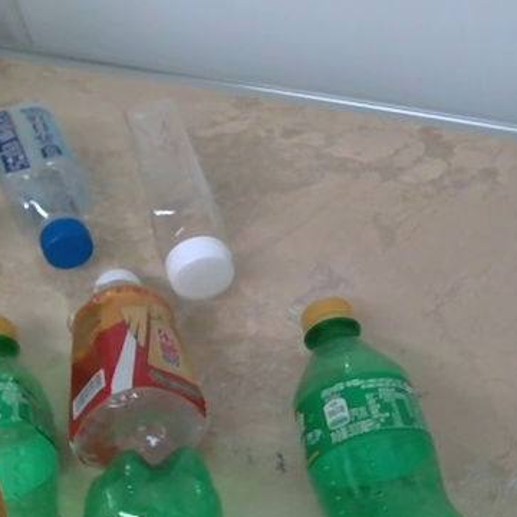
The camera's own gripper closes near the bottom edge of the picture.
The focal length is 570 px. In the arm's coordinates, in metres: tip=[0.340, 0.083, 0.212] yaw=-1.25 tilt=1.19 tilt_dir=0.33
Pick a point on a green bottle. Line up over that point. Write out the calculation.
Green bottle: at (385, 483)
Where the gripper would land: below the picture
Gap right in the picture ≈ 0.039 m
Gap up in the picture ≈ 0.062 m
Picture right, in the arm's axes = (cos(yaw), sin(yaw)) = (cos(-1.25), sin(-1.25)) = (0.315, -0.949)
Picture up, in the arm's axes = (-sin(yaw), cos(yaw)) = (0.949, 0.315)
Move = gap right × picture right + gap up × picture up = 0.039 × (0.315, -0.949) + 0.062 × (0.949, 0.315) = (0.071, -0.017) m
Goal = tip + move = (0.340, 0.083) + (0.071, -0.017) = (0.411, 0.066) m
Length of the move = √(0.071² + (-0.017)²) = 0.073 m
Lined up to begin with (within 0.02 m)? 0.073 ≥ 0.02, so no
